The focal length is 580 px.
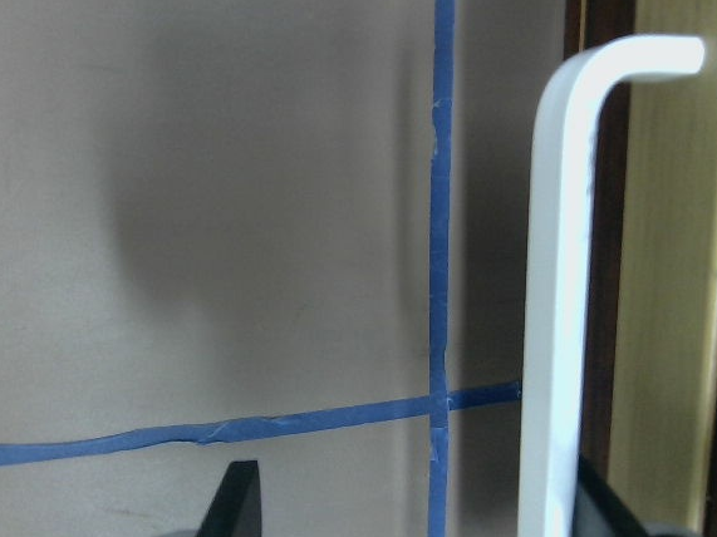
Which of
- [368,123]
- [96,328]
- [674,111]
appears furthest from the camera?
[368,123]

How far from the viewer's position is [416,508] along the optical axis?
0.300 metres

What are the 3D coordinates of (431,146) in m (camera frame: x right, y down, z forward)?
(0.034, -0.058, 0.274)

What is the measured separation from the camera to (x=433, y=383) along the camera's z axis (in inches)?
11.51

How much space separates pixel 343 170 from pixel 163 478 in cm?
16.1

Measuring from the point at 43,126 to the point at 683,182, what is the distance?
0.731 ft

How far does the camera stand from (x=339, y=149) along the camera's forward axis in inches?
10.30

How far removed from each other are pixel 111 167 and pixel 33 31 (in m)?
0.057

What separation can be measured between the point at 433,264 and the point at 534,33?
0.121m

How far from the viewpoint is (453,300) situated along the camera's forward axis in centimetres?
28.9

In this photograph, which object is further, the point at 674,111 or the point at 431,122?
the point at 431,122

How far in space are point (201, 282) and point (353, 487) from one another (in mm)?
127

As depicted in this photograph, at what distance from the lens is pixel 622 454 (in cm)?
16.9

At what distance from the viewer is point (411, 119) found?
0.884 feet

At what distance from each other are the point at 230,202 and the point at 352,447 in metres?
0.132

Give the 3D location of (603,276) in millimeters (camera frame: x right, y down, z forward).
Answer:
(73, 2, 175)

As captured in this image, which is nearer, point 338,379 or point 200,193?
point 200,193

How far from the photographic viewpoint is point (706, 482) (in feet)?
0.478

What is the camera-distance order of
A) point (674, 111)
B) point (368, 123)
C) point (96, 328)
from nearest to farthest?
point (674, 111) < point (96, 328) < point (368, 123)

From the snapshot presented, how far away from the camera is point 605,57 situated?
0.136 meters

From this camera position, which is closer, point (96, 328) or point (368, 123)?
point (96, 328)

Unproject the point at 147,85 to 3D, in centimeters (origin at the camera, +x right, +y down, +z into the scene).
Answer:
(-8.5, -7.4, 23.6)

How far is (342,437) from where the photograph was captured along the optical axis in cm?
28.3
